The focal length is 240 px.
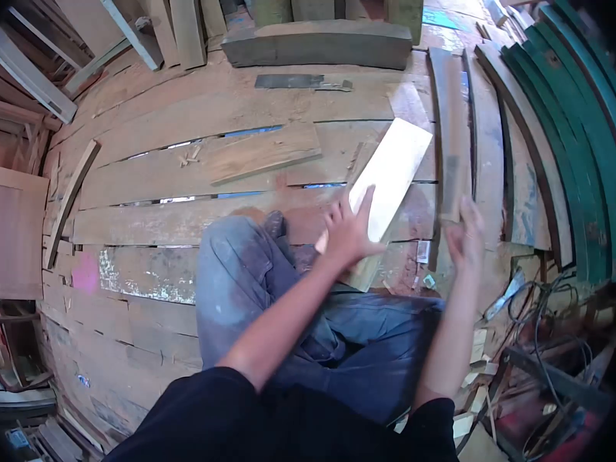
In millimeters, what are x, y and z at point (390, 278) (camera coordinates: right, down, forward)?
(214, 123, 580)

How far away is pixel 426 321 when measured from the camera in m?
0.422

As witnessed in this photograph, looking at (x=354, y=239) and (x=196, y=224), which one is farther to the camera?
(x=196, y=224)

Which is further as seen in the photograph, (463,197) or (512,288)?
(512,288)

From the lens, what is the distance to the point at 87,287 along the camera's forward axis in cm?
73.4

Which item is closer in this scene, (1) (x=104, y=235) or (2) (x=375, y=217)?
(2) (x=375, y=217)

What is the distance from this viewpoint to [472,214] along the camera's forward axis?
328 millimetres

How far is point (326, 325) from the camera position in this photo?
0.505 metres

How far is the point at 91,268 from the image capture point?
73.2 cm

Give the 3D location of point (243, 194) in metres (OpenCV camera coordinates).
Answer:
(-0.186, -0.106, 0.656)

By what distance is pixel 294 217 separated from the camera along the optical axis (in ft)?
2.048

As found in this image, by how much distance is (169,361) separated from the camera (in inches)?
25.37

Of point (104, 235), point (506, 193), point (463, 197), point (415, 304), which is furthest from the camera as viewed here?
point (104, 235)

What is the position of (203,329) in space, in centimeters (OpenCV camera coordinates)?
(-19.2, 18.5, 37.9)

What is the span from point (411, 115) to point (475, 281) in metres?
0.512

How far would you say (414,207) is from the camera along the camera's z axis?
1.910 feet

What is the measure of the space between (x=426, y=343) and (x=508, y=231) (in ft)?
1.416

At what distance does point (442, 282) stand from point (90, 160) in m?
1.537

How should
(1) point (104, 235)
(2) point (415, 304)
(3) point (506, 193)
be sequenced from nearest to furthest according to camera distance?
(2) point (415, 304) → (3) point (506, 193) → (1) point (104, 235)

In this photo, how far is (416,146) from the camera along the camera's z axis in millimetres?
493

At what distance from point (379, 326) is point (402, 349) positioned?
0.256 ft

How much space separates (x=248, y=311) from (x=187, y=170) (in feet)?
1.700

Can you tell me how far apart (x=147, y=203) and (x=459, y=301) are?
3.148 feet
